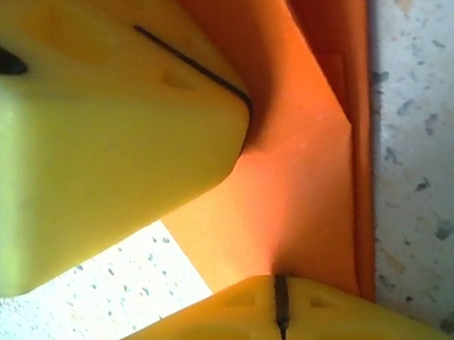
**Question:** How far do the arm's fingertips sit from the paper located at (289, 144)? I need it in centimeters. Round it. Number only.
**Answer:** 4

